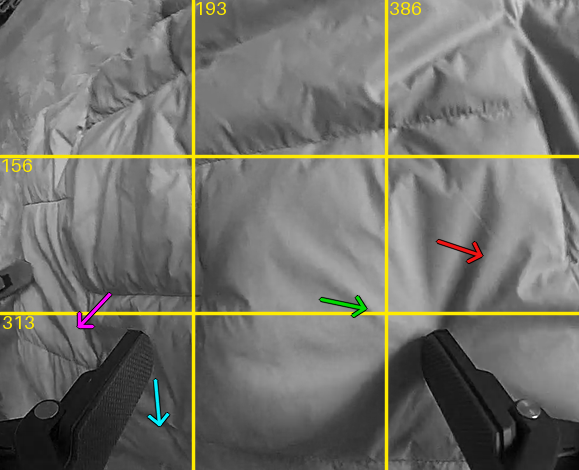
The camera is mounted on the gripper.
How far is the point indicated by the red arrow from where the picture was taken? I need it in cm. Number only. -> 9.7
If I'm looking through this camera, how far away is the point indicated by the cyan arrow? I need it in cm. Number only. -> 14.8
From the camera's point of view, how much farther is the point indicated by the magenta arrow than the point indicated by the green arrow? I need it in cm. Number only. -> 8.1
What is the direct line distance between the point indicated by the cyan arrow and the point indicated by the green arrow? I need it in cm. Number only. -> 11.6
